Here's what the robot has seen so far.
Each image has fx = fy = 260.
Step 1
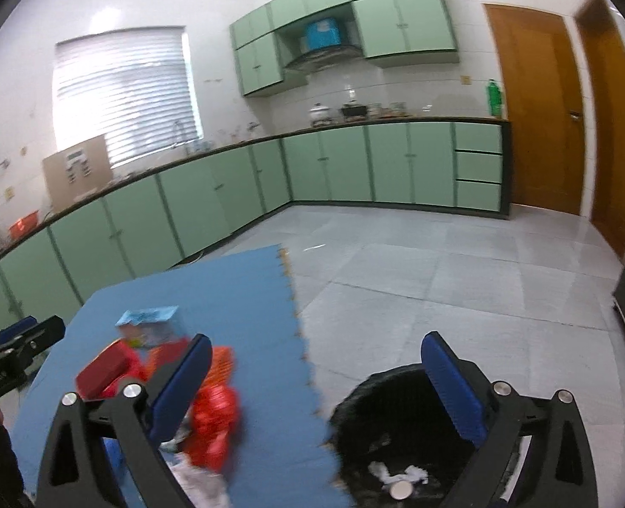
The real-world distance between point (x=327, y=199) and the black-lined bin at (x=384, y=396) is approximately 2232 millimetres.
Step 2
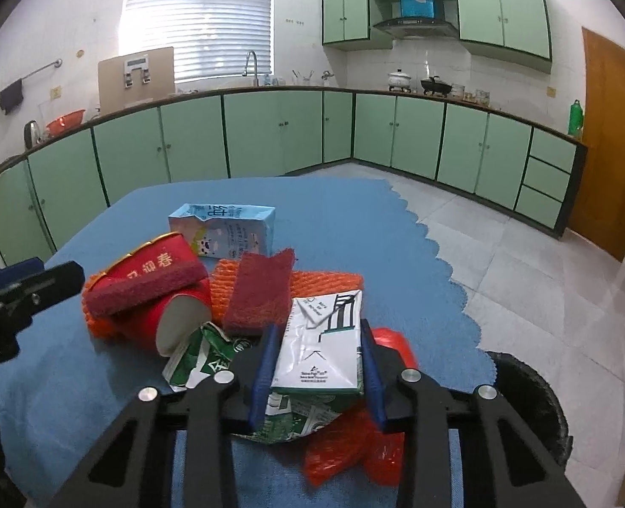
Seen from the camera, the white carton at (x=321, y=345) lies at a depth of 104 millimetres.
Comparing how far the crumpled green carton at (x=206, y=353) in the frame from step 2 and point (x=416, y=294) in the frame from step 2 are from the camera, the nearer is the crumpled green carton at (x=206, y=353) in the frame from step 2.
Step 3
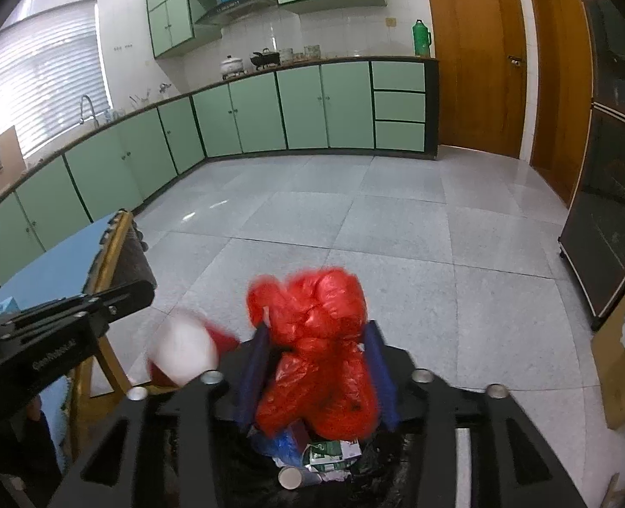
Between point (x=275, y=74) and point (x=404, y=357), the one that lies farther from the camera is point (x=275, y=74).
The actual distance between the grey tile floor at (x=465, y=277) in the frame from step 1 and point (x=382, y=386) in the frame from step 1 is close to 945 millimetres.
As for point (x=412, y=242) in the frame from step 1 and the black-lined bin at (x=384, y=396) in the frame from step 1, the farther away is point (x=412, y=242) in the frame from step 1.
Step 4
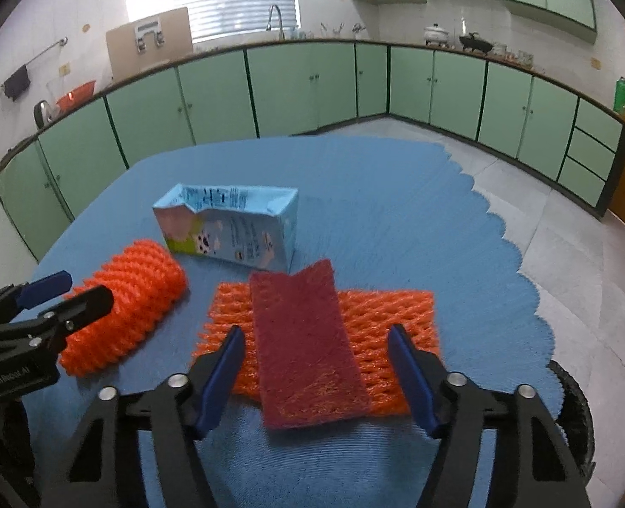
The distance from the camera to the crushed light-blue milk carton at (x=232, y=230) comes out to 172 millimetres.
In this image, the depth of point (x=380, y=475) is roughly 81 millimetres.
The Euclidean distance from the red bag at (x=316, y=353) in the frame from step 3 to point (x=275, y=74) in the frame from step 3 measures 2135 millimetres.
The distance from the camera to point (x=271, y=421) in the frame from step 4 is 83 millimetres.
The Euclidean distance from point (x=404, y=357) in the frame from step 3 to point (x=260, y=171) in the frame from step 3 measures 1954 millimetres.
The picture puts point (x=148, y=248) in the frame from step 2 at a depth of 167 millimetres.
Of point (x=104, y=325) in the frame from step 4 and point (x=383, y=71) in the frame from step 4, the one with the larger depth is point (x=383, y=71) in the frame from step 4.
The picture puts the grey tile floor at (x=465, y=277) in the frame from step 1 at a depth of 1144 millimetres.
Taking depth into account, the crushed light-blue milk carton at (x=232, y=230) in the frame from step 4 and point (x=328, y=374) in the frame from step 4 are 117 millimetres apart.
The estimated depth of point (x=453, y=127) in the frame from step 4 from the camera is 1735 millimetres.
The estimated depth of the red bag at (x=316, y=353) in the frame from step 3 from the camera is 98 millimetres.
